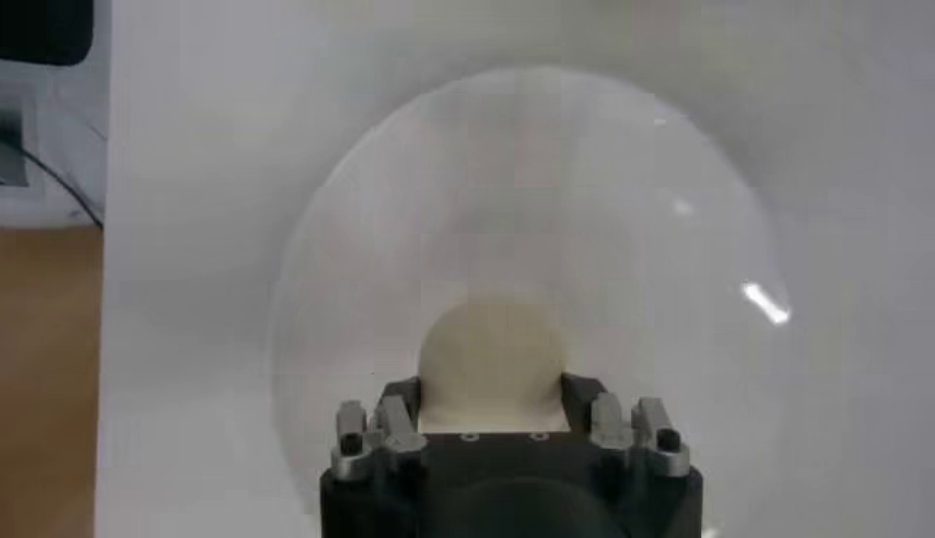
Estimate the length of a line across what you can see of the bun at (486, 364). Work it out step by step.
Physical span ≈ 7.0 cm
Endpoints: (420, 364), (564, 364)
Span in the image = 564 - 420 = 144 px
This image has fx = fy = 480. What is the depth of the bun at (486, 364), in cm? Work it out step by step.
Depth = focal length · physical span / span in the image = 480 · 7.0 / 144 = 23.3 cm
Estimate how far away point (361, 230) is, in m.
0.25
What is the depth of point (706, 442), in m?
0.31
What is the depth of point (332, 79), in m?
0.26
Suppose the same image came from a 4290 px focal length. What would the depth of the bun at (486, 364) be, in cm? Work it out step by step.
Depth = focal length · physical span / span in the image = 4290 · 7.0 / 144 = 208.5 cm
